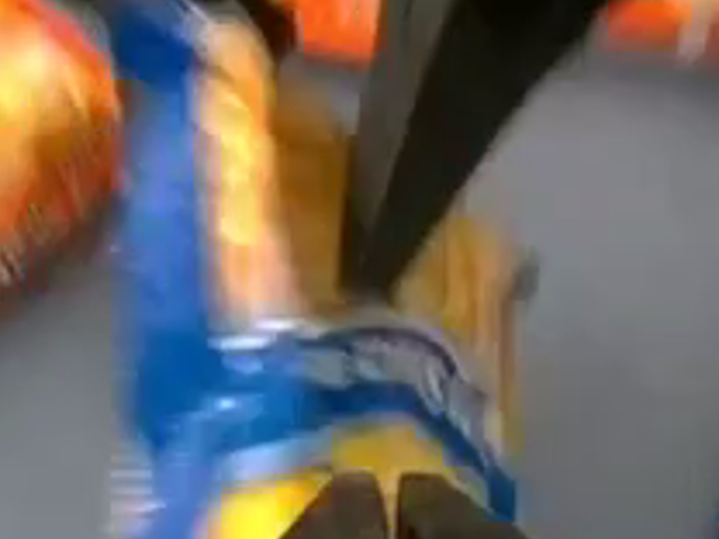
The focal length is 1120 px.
Query: Which is closer to where the photo was taken from, the lifted packet located at (278, 350) or pixel (119, 347)?
Result: The lifted packet located at (278, 350).
Query: Distance of pixel (426, 198) from the lens?
Result: Around 17.2 centimetres.
Query: Now determine: pixel (91, 450) or pixel (416, 243), which is farther from the camera?
Result: Pixel (91, 450).
Query: Please tell me the depth of pixel (209, 278) as seen from the camera.
Result: Around 15.5 centimetres.
Query: What depth would a depth sensor at the camera report for pixel (364, 298)?
Result: Around 16.7 centimetres.
Query: Please tell me the depth of pixel (247, 160) as seen from the camera.
Result: Around 16.5 centimetres.
